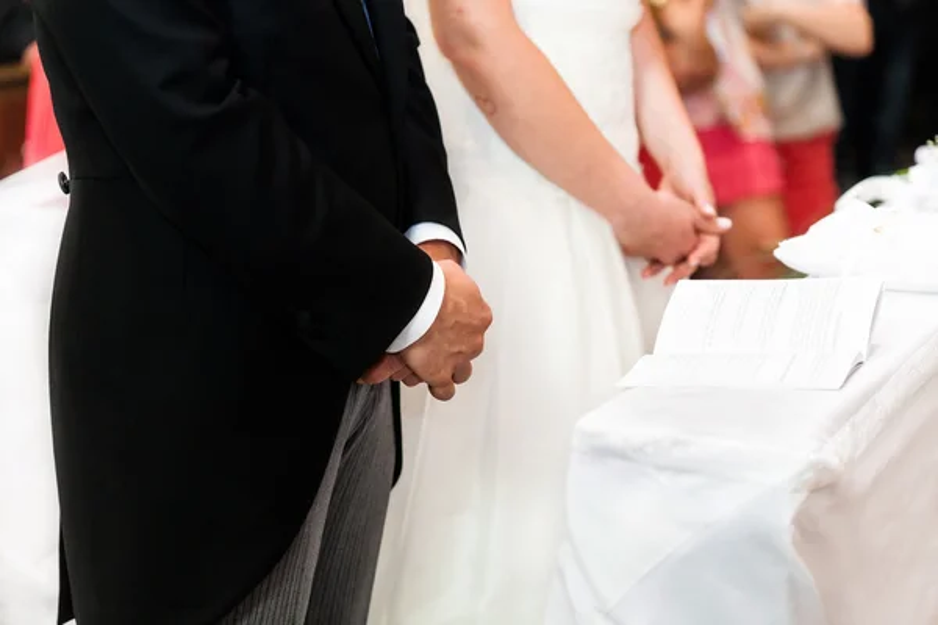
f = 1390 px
[request] What distance is the open book from the camera at in meters?
[reply] 1.24 meters
